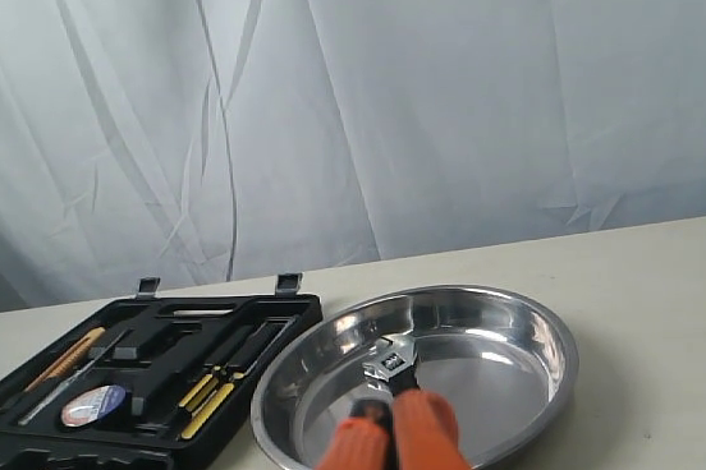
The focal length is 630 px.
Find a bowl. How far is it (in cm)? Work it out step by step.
Pixel: (505, 359)
Endpoints: (257, 386), (577, 372)
Size in pixels = sqrt((577 - 257)^2 + (386 - 372)^2) = 320 px
Physical size: about 23.7 cm
Distance = focal length * physical size / size in pixels = 630 * 23.7 / 320 = 46.7 cm
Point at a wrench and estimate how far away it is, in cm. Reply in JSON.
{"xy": [394, 360], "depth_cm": 53.3}
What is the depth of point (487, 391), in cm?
48.1
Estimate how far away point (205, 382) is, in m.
0.541
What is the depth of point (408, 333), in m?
0.562
